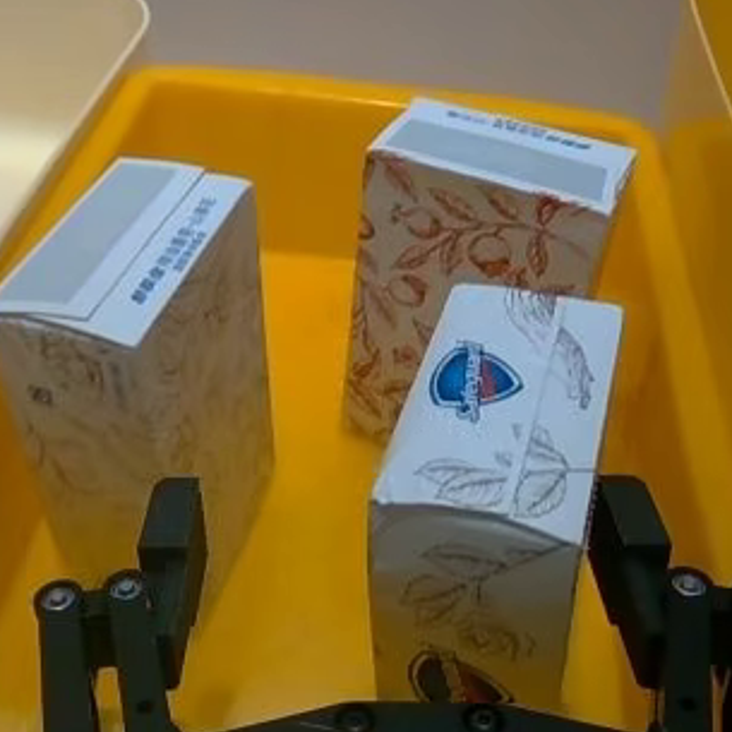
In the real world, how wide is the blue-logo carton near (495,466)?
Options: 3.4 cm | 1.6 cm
3.4 cm
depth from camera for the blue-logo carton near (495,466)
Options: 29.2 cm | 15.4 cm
15.4 cm
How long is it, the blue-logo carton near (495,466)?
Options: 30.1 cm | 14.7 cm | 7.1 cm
7.1 cm
